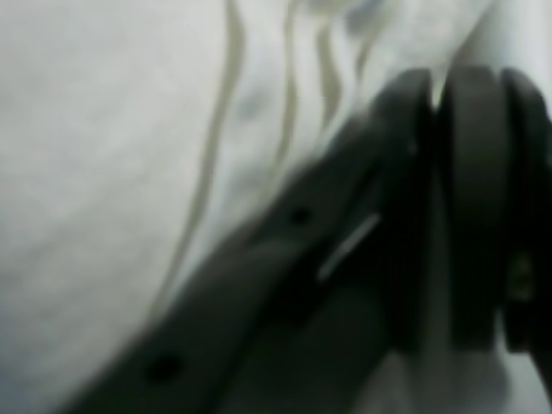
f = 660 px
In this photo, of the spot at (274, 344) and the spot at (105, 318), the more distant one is the spot at (105, 318).
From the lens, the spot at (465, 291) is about 3.7 in away.
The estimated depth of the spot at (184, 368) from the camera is 2.6 in.
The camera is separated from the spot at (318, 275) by 3.1 in.
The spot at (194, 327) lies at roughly 2.8 in from the camera.
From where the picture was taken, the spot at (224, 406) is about 2.5 in away.
